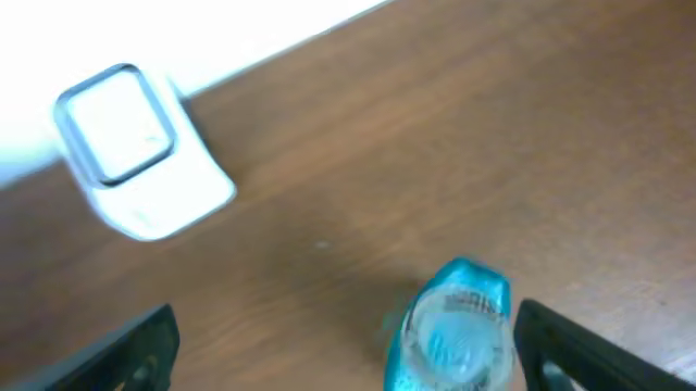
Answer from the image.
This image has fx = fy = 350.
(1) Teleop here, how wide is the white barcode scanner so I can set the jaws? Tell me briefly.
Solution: roughly 9.9 cm
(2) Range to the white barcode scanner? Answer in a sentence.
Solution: Its depth is about 26.7 cm.
